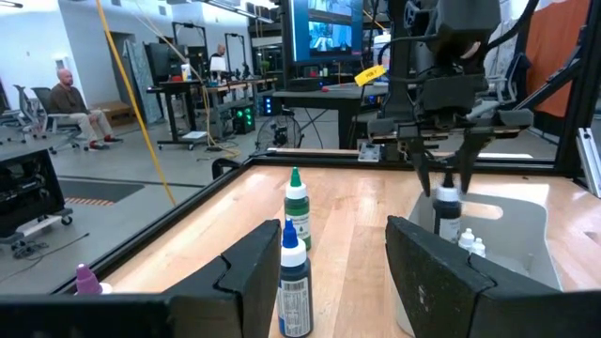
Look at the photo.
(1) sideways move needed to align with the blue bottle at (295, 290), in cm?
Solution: Maybe 1.8 cm left.
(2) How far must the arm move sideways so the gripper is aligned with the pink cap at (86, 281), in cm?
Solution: Estimate: 17.1 cm left.
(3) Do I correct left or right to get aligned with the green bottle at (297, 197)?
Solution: Left for the green bottle at (297, 197).
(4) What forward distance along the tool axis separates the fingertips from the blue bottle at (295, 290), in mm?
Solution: The blue bottle at (295, 290): 127 mm.
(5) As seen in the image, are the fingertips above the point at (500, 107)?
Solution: No.
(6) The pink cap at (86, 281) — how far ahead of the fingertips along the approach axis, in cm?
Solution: About 8.5 cm, forward only.
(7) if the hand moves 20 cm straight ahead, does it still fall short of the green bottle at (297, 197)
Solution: Yes
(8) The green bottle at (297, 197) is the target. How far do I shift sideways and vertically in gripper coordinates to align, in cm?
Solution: The gripper should go 1.9 cm left and 11.5 cm down.
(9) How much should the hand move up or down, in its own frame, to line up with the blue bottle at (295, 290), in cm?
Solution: The TCP, moving up or down in gripper coordinates to center on the blue bottle at (295, 290), needs to go 14.1 cm down.
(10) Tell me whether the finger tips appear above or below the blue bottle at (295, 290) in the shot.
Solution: In the shot, the finger tips are above the blue bottle at (295, 290).
